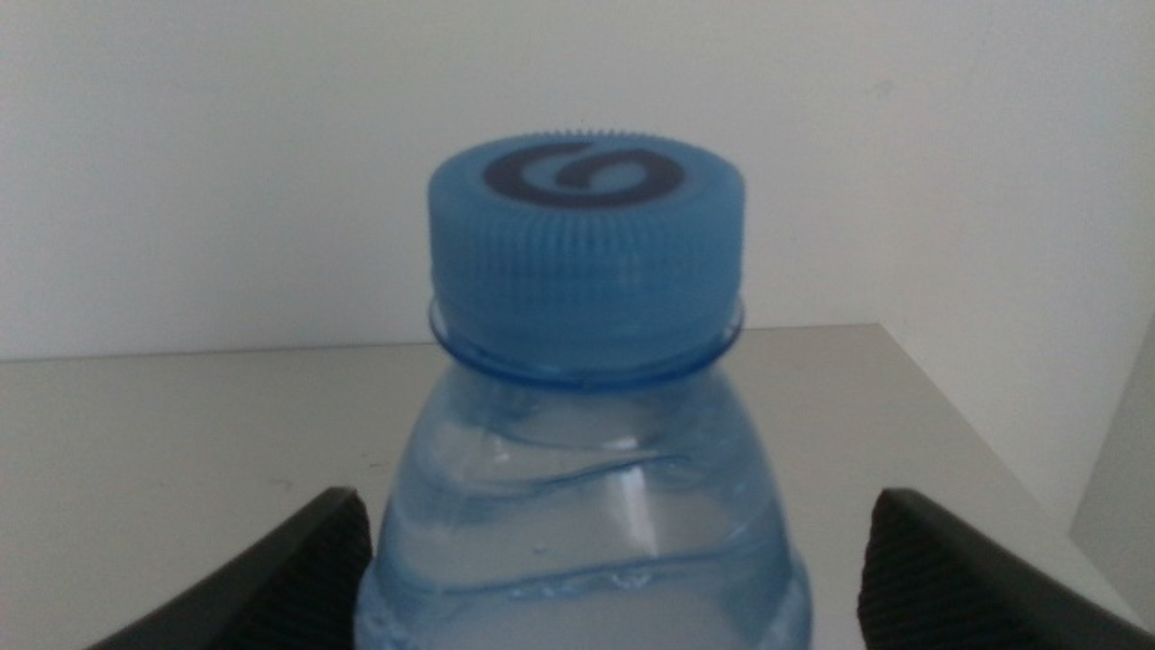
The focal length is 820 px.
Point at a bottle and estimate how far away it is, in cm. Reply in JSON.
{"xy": [583, 529], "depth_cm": 26.8}
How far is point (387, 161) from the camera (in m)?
0.331
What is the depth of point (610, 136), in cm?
33.4
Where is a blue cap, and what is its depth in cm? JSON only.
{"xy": [587, 219], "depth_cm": 35.0}
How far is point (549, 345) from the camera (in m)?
0.370
